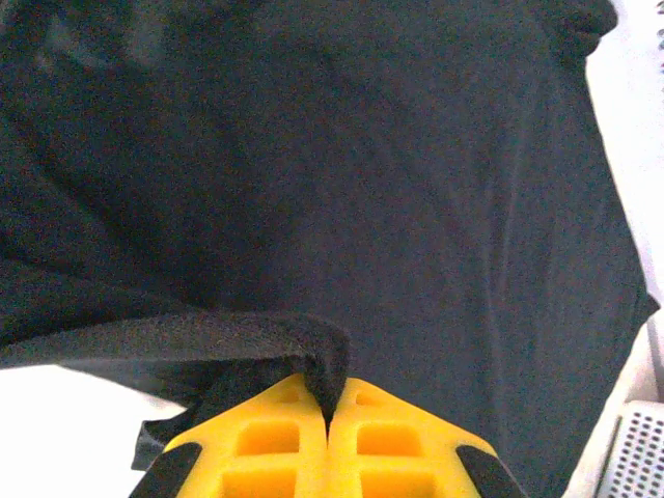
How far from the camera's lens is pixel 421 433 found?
0.223ft

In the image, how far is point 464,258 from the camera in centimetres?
33.6

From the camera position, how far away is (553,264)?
1.379 feet

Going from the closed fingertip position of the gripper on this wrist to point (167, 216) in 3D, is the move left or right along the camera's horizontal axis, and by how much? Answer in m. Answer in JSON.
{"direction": "left", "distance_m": 0.076}

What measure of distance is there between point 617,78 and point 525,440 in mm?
413

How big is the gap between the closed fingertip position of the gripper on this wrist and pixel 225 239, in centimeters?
13.5

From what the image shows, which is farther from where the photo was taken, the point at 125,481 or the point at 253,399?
the point at 125,481

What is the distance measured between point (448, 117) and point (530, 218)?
14.7 centimetres

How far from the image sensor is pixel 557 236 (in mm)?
418

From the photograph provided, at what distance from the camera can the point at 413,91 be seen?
284 mm

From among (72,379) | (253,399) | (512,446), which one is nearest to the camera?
(253,399)

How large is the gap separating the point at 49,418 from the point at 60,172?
0.373ft

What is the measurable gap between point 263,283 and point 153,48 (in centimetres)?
12.8

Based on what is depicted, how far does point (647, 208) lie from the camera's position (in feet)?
1.698

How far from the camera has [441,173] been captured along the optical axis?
307 millimetres

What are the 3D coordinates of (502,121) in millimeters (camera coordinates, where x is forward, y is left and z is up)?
(345, -151, 111)

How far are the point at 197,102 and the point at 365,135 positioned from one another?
0.350 ft

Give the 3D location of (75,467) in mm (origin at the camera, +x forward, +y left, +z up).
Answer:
(197, 122, -105)

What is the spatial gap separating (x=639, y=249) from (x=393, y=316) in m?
0.454

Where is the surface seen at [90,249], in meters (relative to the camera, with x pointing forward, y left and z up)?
(0.179, 0.104, 0.001)

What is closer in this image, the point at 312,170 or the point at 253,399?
the point at 253,399

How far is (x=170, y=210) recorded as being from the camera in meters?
0.194

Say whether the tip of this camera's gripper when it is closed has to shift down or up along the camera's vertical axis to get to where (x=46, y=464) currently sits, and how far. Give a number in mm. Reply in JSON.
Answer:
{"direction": "down", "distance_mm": 65}

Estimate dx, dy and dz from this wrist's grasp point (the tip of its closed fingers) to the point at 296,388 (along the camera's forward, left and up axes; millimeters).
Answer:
(-9, 7, 6)

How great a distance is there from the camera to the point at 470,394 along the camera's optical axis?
0.364 meters

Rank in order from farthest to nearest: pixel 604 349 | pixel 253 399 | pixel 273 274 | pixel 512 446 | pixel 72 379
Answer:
pixel 604 349 → pixel 512 446 → pixel 273 274 → pixel 72 379 → pixel 253 399
